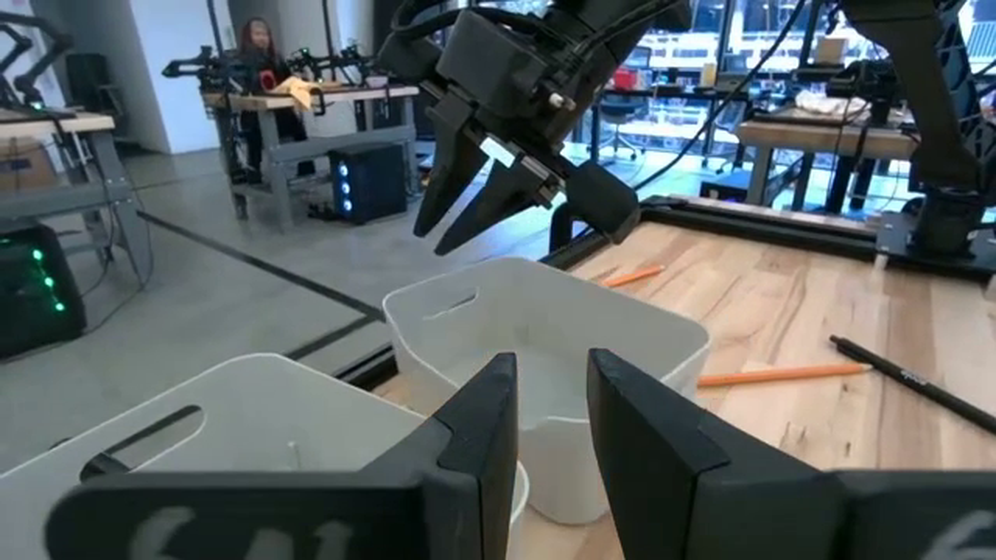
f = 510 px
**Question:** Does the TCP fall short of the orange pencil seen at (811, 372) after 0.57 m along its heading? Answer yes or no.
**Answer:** No

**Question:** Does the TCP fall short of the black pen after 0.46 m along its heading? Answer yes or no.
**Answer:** No

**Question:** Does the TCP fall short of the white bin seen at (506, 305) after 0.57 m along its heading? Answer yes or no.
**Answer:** No

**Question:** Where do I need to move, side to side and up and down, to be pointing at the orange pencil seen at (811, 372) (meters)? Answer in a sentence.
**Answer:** Move 0.238 m right and 0.150 m down.

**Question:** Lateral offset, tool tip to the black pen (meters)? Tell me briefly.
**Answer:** Maybe 0.288 m right.

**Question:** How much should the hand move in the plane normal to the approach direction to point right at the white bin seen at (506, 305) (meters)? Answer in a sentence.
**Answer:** To center the white bin seen at (506, 305) on the tool axis, the gripper moves 0.009 m left and 0.111 m down.

